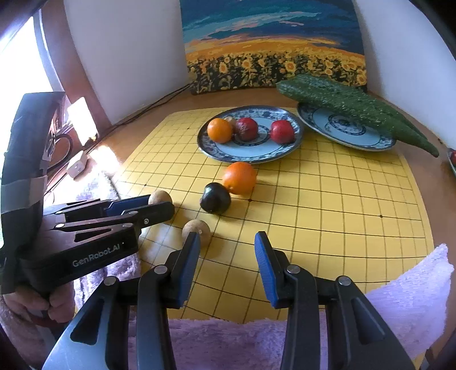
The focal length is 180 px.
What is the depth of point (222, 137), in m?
0.216
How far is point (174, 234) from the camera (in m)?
0.159
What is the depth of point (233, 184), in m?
0.156
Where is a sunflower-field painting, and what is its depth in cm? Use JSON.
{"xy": [274, 48], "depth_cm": 31.0}
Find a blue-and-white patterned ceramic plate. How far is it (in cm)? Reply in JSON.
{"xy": [228, 151], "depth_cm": 21.7}
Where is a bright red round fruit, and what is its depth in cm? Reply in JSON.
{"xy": [282, 131], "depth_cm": 18.8}
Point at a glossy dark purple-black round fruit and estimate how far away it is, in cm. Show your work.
Pixel: (215, 198)
Edge pixels: (211, 213), (221, 184)
Apparent size = √((221 - 211)² + (213 - 184)²) = 31 px
True size ≈ 2.8 cm
Distance from the camera = focal length × true size / apparent size = 180 × 2.8 / 31 = 16.3 cm
